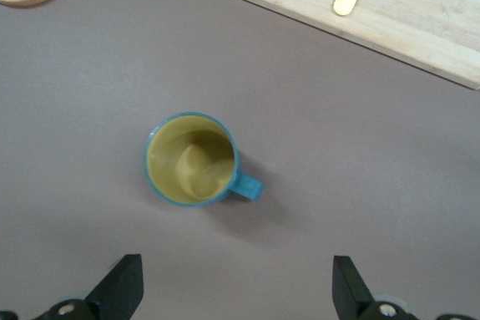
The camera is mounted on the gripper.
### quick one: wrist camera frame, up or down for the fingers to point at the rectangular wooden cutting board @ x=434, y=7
up

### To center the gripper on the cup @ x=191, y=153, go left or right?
left

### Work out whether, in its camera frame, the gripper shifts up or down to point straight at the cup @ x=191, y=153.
up

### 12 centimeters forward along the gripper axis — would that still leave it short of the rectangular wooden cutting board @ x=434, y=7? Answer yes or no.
yes

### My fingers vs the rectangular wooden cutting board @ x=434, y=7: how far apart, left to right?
right 22.0 centimeters

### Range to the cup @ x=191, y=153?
36.9 centimeters

